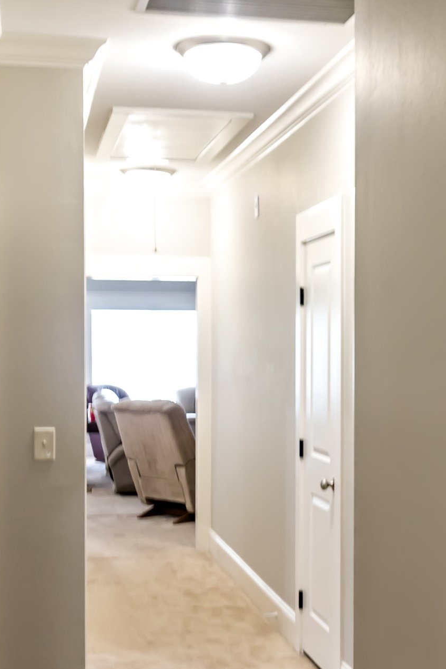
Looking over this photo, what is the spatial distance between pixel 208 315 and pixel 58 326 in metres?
3.42

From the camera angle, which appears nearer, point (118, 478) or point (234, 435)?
point (234, 435)

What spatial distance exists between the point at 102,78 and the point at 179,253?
9.65ft

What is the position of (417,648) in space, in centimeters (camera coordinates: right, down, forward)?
(44, 72, 247)

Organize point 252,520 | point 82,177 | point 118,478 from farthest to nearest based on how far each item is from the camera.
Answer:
point 118,478, point 252,520, point 82,177

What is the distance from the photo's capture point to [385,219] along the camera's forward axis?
2749 millimetres

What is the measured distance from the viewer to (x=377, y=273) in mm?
2797

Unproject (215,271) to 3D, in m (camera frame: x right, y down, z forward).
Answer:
(-0.05, -0.42, 7.45)

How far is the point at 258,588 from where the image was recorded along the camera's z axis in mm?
5956

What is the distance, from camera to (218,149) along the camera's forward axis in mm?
6258

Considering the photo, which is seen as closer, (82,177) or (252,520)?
(82,177)

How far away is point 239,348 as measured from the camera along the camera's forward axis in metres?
6.65

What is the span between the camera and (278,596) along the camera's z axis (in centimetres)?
554

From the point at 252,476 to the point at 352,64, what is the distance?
2.75 metres

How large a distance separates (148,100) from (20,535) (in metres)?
2.09

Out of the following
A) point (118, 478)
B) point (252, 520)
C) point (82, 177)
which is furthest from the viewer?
point (118, 478)

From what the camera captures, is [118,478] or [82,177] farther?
[118,478]

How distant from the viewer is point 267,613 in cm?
571

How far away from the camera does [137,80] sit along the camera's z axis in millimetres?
4675

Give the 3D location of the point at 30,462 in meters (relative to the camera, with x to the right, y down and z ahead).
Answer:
(-0.71, 0.47, 4.12)

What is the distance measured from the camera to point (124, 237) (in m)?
7.43

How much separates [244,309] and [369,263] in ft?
12.0

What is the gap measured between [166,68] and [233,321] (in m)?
2.60
